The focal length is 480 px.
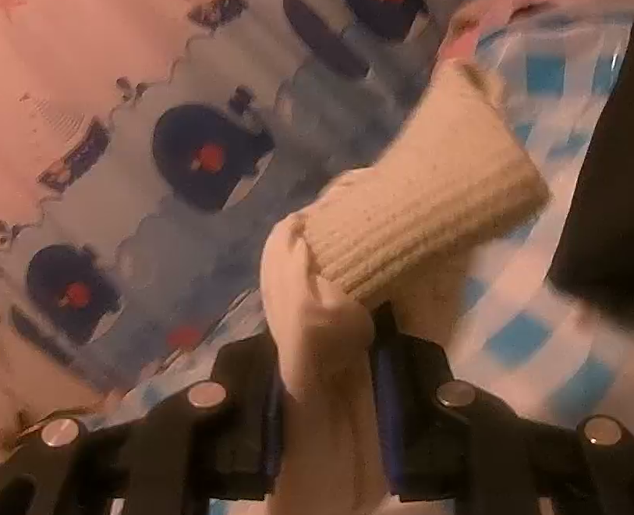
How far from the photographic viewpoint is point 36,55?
0.827 meters

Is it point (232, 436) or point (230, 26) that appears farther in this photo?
point (230, 26)

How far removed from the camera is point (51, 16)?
801 mm

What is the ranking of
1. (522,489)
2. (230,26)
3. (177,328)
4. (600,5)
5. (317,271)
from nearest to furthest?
(522,489)
(317,271)
(600,5)
(230,26)
(177,328)

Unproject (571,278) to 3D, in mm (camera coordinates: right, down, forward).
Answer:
(177, 20, 305)

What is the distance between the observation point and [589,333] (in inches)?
12.89

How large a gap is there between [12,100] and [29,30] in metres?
0.155

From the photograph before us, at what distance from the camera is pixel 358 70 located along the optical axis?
79.2 cm

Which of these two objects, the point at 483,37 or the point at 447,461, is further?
the point at 483,37

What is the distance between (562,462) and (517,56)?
633 millimetres

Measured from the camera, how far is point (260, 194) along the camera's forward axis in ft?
3.188

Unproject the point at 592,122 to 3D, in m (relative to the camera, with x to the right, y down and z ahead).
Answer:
(0.317, -0.145, 0.472)

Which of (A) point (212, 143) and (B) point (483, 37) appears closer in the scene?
(B) point (483, 37)

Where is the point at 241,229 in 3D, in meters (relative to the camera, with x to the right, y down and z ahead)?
(-0.155, -0.055, 0.977)

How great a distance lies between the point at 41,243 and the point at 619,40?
1113 millimetres

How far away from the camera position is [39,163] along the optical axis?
896 millimetres

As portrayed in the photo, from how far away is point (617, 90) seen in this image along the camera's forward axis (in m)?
0.283

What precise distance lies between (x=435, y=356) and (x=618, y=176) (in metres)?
0.240

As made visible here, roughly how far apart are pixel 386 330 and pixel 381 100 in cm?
80.5

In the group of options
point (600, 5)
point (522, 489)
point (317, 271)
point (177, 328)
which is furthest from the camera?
point (177, 328)

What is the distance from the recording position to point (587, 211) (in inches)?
11.07

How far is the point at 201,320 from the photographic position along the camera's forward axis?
1.017 metres

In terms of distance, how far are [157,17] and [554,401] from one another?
35.81 inches
